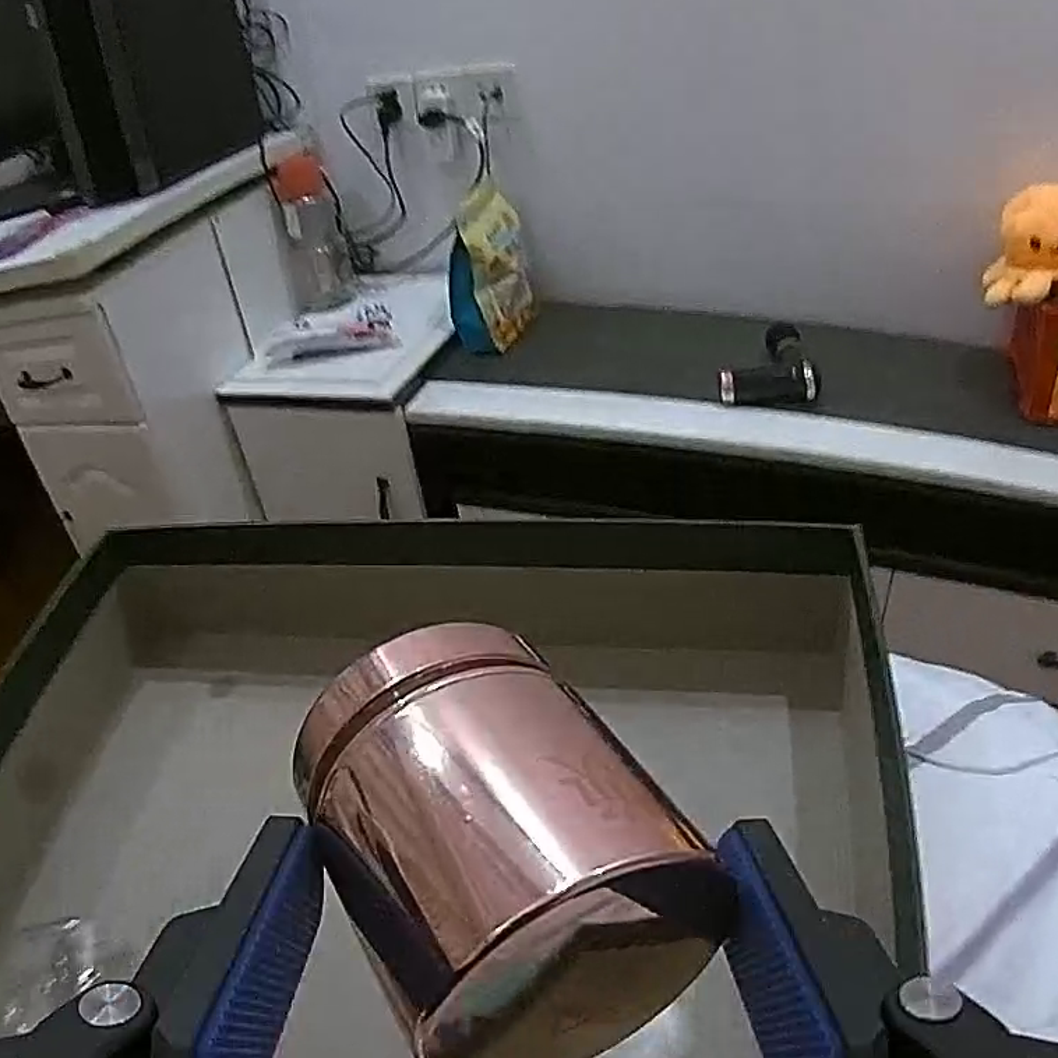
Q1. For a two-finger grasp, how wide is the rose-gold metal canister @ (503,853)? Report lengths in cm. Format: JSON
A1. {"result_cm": 4.0}

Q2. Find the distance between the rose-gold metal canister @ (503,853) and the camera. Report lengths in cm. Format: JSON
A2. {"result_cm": 9.1}

